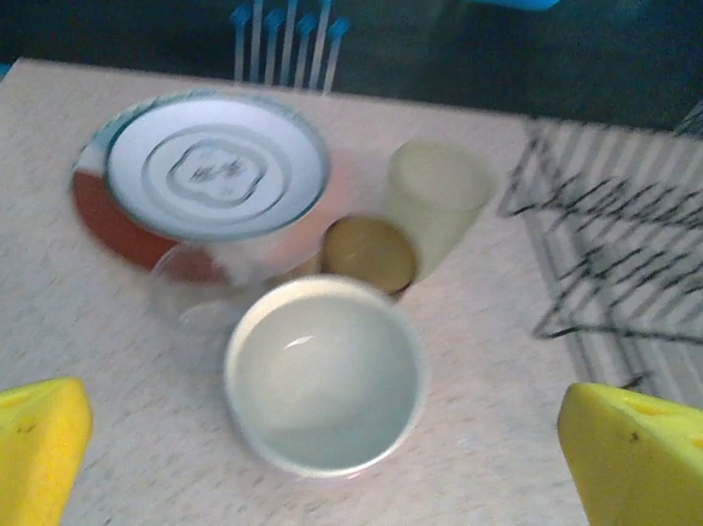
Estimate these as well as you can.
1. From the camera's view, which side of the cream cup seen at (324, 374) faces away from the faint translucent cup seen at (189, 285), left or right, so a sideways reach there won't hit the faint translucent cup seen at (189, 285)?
right
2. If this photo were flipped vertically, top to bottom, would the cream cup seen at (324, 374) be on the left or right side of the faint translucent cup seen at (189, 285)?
right
